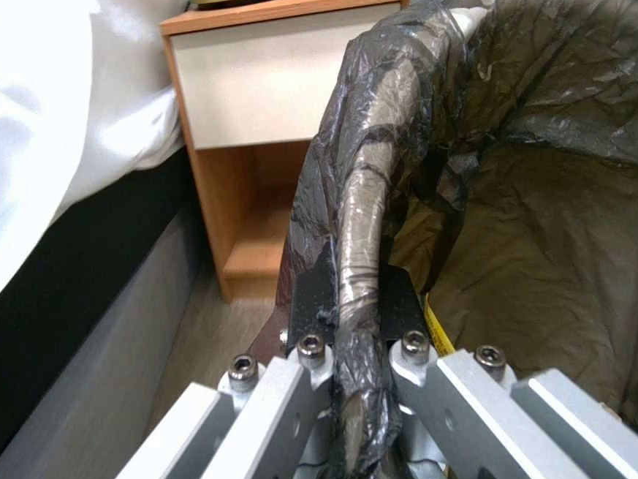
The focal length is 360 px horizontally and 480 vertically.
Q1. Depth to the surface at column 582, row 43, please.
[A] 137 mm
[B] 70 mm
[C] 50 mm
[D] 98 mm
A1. A

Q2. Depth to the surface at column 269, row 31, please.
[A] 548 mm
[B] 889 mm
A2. A

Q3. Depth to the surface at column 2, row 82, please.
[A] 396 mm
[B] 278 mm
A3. B

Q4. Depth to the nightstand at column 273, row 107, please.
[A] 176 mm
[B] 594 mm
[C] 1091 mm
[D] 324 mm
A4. B

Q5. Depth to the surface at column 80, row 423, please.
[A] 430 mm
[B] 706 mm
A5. A

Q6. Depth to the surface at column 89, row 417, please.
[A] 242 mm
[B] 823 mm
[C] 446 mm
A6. C

